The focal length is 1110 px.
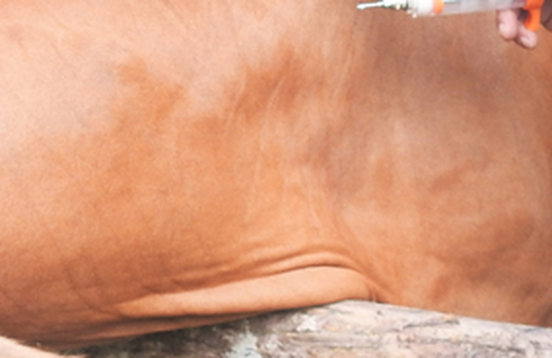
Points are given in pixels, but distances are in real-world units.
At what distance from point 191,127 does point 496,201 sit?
0.64 m

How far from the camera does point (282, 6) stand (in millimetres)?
1812

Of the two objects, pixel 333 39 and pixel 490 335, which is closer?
pixel 490 335

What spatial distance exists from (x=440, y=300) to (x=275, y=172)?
1.32 feet

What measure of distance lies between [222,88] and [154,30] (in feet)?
0.46

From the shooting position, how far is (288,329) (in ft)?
5.69

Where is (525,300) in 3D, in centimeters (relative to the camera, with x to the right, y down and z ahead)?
(47, 23, 208)

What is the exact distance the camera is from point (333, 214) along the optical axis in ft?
6.08

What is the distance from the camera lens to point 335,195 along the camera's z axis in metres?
1.87

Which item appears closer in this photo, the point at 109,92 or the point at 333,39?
the point at 109,92

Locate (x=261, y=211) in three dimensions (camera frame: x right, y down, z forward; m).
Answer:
(-0.02, 0.05, 1.76)

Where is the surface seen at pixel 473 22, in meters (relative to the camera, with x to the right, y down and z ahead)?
(0.37, -0.29, 2.05)

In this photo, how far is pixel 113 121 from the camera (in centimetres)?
156

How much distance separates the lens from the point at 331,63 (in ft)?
6.12

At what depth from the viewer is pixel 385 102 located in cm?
194

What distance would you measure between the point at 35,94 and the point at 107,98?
0.34 ft

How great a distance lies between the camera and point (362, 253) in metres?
1.86

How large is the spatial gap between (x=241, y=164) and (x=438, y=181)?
0.41m

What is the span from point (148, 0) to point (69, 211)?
36 cm

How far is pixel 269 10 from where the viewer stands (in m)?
1.80
